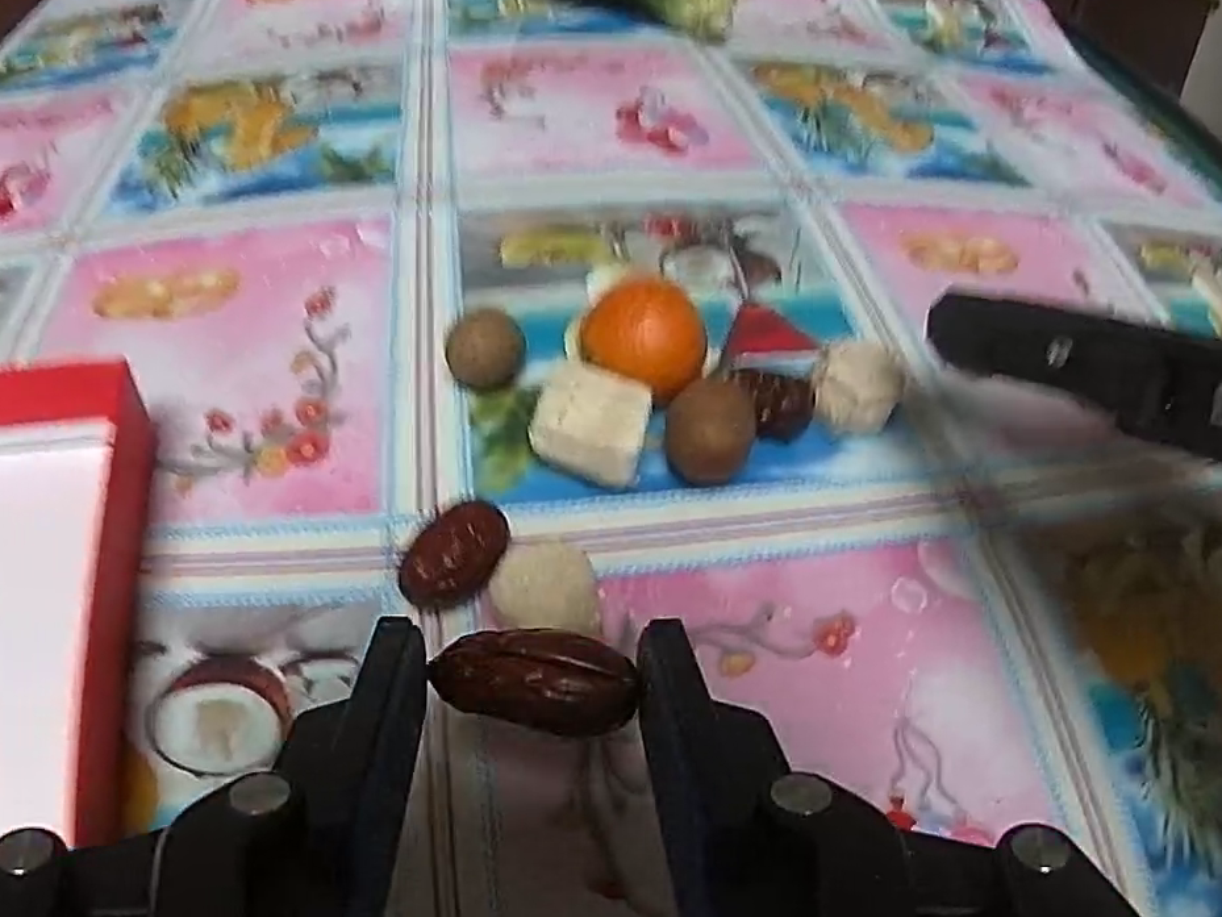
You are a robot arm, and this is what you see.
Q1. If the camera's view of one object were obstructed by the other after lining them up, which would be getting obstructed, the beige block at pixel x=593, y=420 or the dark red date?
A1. the beige block

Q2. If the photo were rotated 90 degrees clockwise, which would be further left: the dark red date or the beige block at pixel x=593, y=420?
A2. the dark red date

